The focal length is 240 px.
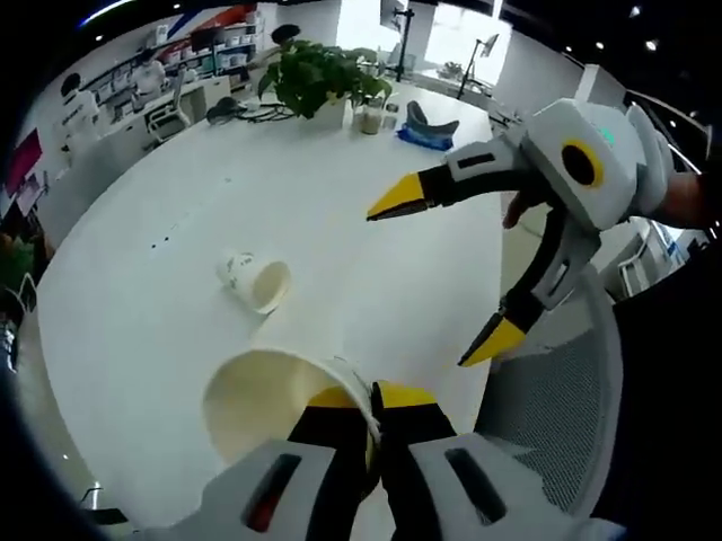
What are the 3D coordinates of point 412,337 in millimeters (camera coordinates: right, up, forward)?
(59, -90, 302)

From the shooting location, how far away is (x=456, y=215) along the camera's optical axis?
463 mm

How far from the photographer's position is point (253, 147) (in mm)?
550

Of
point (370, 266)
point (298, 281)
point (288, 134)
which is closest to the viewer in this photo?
point (298, 281)

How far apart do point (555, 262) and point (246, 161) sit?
0.630 meters

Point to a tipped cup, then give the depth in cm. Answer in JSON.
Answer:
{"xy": [257, 280], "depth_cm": 25.0}

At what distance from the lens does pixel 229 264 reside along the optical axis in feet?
0.869

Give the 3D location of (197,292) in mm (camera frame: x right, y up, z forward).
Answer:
(-255, -35, 293)

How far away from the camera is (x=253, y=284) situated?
9.61 inches

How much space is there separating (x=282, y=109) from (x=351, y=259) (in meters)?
0.791

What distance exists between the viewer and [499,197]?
0.541 m

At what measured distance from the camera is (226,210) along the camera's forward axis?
15.57 inches

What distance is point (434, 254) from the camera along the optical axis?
393 millimetres

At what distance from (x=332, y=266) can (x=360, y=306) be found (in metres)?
0.075

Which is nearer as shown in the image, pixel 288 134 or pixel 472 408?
pixel 472 408

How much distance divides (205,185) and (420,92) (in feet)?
4.719

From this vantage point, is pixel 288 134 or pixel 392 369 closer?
pixel 392 369

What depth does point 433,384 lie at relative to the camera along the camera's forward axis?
267mm
